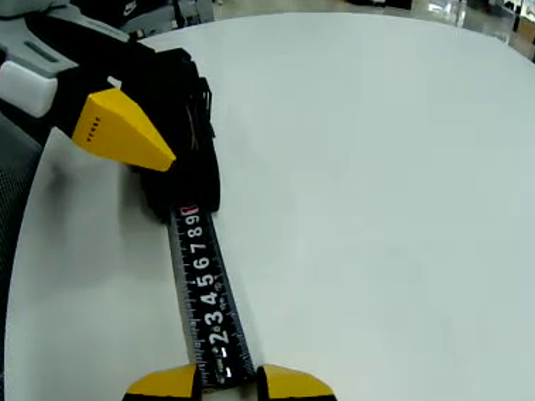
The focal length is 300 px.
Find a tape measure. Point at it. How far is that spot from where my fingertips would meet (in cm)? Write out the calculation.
Where the fingertips would meet: pixel (241, 362), depth ~ 12.5 cm
Tape measure: pixel (209, 314), depth ~ 13.0 cm
Ahead = object depth - fingertip depth = 13.0 - 12.5 = 0.5 cm
Right of the fingertips ~ -1.4 cm
Down from the fingertips ~ -2.2 cm
Straight-line distance = sqrt(ahead**2 + right**2 + down**2) = sqrt(0.5**2 + (-1.4)**2 + (-2.2)**2) = 2.7 cm
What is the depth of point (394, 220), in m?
0.166
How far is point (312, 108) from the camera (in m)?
0.243
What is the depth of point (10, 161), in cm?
22.5
